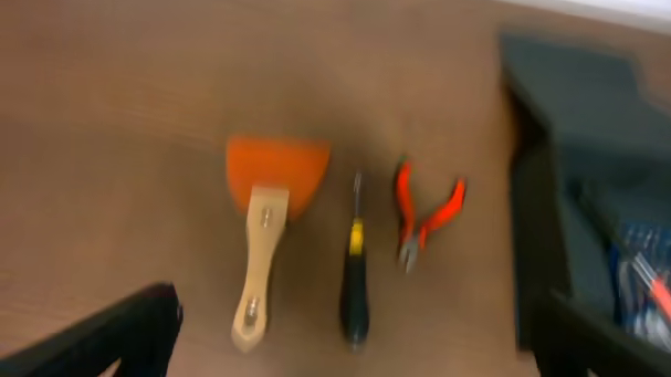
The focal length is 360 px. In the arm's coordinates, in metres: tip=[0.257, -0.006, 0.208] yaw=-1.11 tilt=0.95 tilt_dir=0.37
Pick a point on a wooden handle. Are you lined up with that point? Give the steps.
Wooden handle: at (271, 218)
Going straight down, the gripper lands at: (319, 348)
Offset right in the image ≈ -0.049 m
Offset up in the image ≈ 0.105 m
Image right, in the arm's axes = (cos(yaw), sin(yaw)) = (cos(-1.11), sin(-1.11)) = (0.445, -0.896)
Image up, in the arm's axes = (-sin(yaw), cos(yaw)) = (0.896, 0.445)
Move = offset right * image right + offset up * image up = -0.049 * (0.445, -0.896) + 0.105 * (0.896, 0.445) = (0.072, 0.091) m
Target = tip + move = (0.257, -0.006) + (0.072, 0.091) = (0.329, 0.085) m
Length of the move = sqrt(0.072^2 + 0.091^2) = 0.116 m
Lined up (within 0.02 m)? 0.116 >= 0.02, so no
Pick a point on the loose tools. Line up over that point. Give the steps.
Loose tools: at (354, 300)
Going straight down, the gripper lands at: (319, 348)
Offset right in the image ≈ 0.026 m
Offset up in the image ≈ 0.036 m
Image right, in the arm's axes = (cos(yaw), sin(yaw)) = (cos(-1.11), sin(-1.11)) = (0.445, -0.896)
Image up, in the arm's axes = (-sin(yaw), cos(yaw)) = (0.896, 0.445)
Move = offset right * image right + offset up * image up = 0.026 * (0.445, -0.896) + 0.036 * (0.896, 0.445) = (0.044, -0.007) m
Target = tip + move = (0.257, -0.006) + (0.044, -0.007) = (0.301, -0.013) m
Length of the move = sqrt(0.044^2 + (-0.007)^2) = 0.045 m
Already lined up (within 0.02 m)? 0.045 >= 0.02, so no
